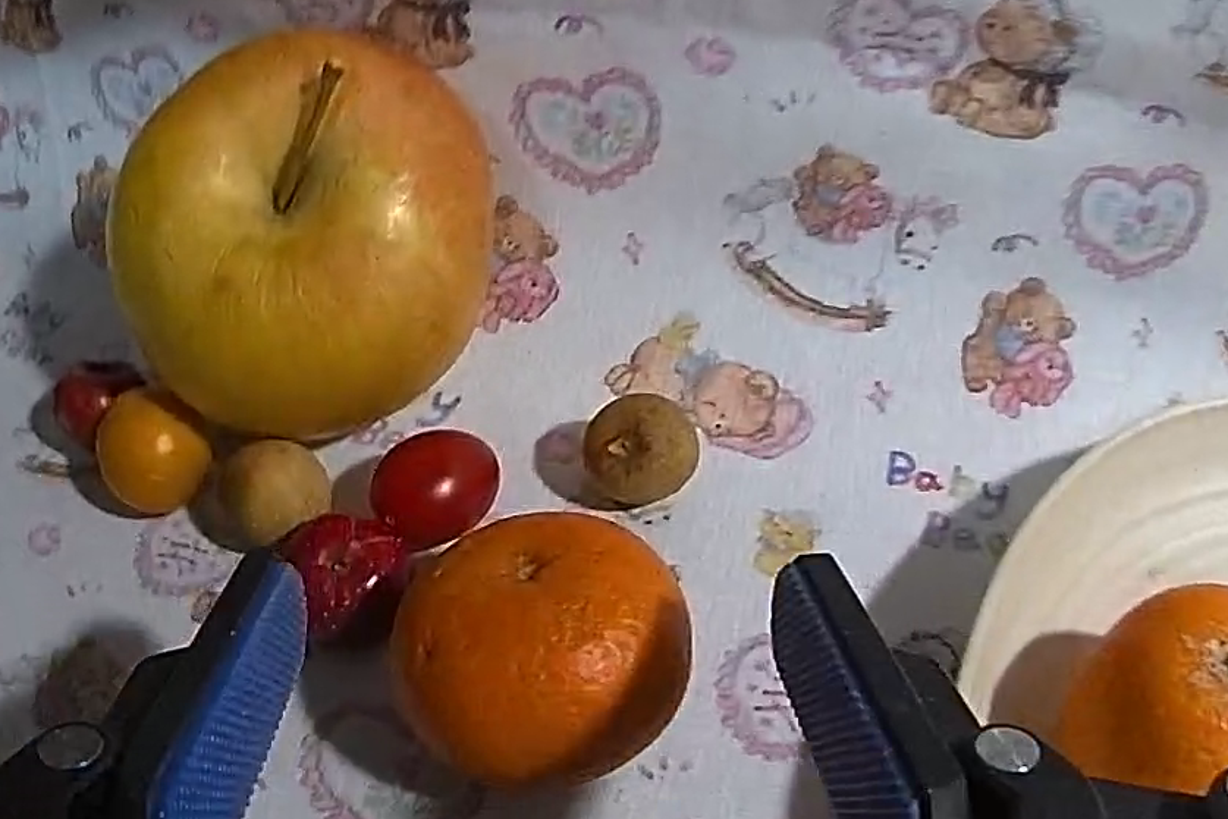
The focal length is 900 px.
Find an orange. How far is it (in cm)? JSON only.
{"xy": [543, 645], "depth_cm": 12.6}
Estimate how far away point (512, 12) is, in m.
0.191
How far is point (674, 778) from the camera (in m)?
0.146
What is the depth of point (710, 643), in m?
0.165
